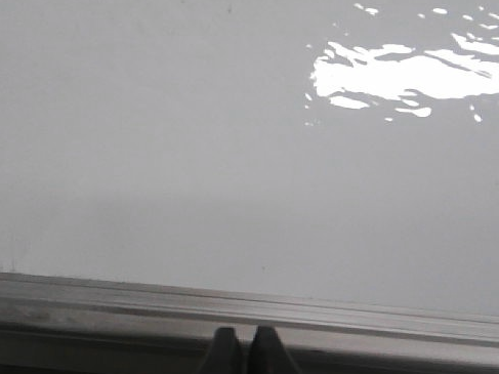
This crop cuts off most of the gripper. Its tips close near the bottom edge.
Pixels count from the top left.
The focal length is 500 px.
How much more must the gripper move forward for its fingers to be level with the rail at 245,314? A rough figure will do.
Estimated 6 cm.
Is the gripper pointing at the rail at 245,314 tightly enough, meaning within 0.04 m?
Yes.
